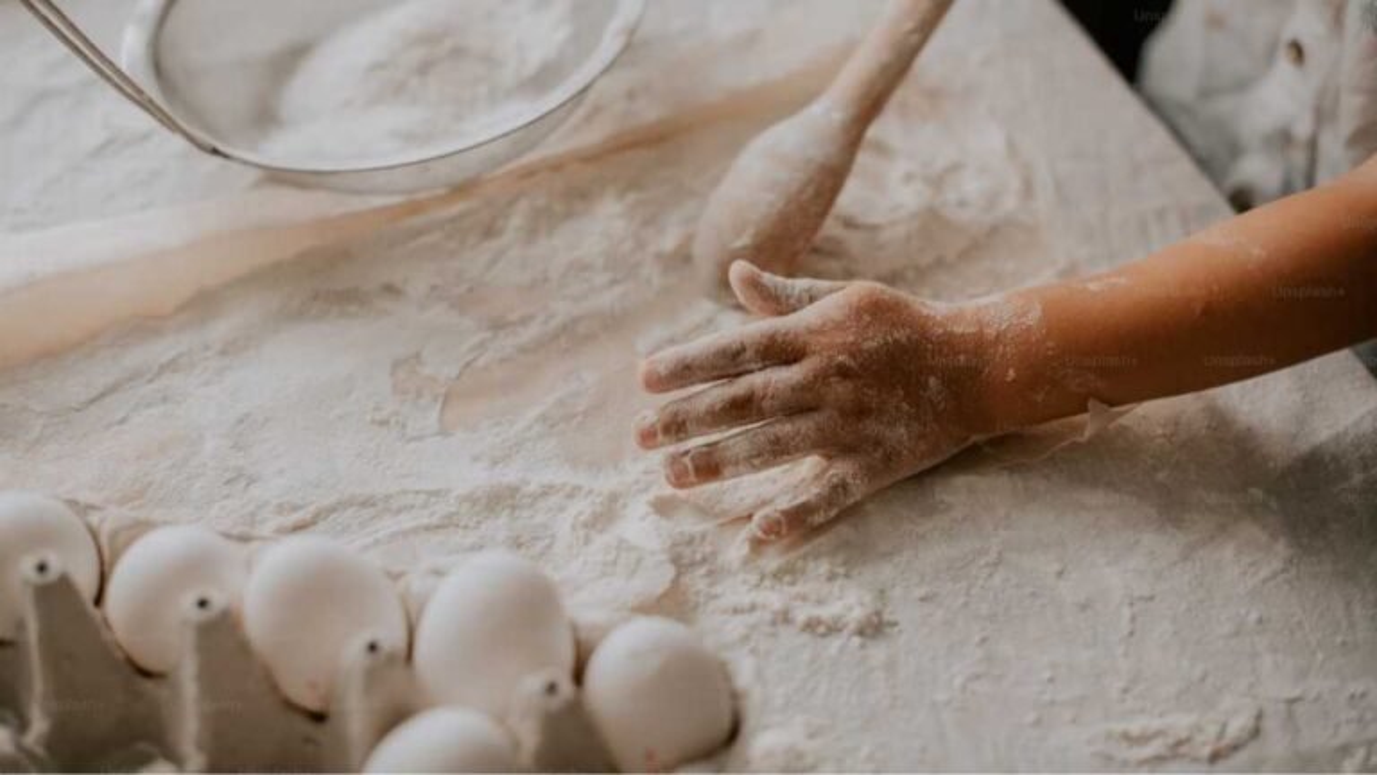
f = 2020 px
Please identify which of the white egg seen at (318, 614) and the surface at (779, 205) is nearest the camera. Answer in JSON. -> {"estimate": "white egg seen at (318, 614)"}
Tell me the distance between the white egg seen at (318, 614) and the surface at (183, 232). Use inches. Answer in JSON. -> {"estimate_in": 10}
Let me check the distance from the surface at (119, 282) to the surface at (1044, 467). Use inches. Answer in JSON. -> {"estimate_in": 14}
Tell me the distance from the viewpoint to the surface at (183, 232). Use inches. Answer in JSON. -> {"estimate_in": 32}
